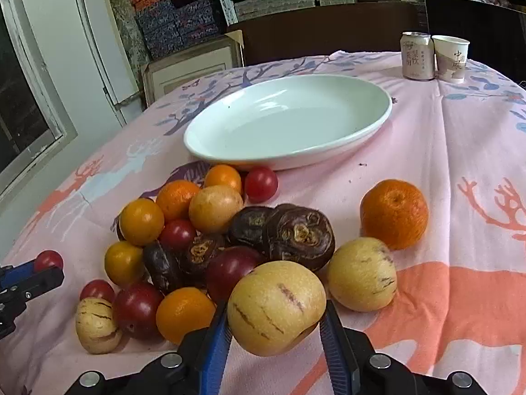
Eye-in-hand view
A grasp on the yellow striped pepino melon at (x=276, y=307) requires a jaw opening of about 3.8cm.
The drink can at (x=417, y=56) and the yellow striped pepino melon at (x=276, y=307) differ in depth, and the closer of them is the yellow striped pepino melon.
